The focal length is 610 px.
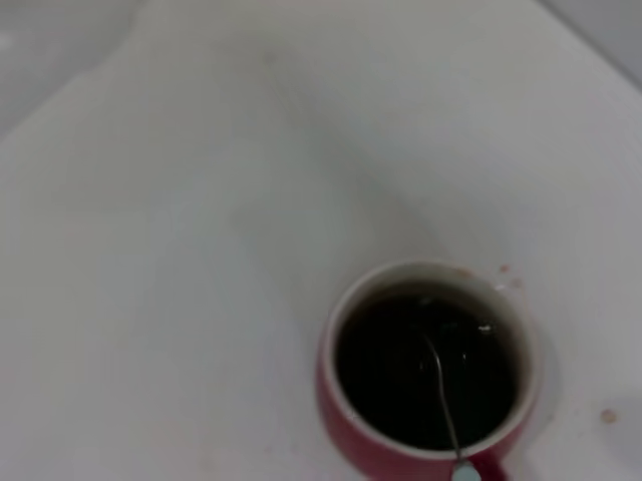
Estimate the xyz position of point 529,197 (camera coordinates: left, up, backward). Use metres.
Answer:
(-0.114, 0.025, -0.347)

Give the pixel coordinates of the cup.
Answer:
(351, 439)

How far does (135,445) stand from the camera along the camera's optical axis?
29.4 cm

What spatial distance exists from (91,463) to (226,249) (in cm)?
12.5

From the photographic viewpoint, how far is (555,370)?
303 millimetres

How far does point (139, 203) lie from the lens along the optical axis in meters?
0.35

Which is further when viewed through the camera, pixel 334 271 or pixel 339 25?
pixel 339 25

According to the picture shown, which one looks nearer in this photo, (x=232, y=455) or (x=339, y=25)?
(x=232, y=455)

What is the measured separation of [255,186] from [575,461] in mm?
219

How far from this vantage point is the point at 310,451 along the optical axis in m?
0.29

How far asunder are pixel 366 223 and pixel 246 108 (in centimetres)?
11.0

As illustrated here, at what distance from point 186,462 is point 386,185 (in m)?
0.18

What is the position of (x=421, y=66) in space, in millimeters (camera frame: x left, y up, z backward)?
(-60, 113, -392)

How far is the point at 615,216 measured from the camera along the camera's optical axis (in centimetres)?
33.9

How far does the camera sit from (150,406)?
30.1 centimetres

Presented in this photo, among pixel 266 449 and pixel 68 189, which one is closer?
pixel 266 449

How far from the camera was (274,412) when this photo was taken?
298 mm

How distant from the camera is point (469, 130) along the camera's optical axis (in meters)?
0.37
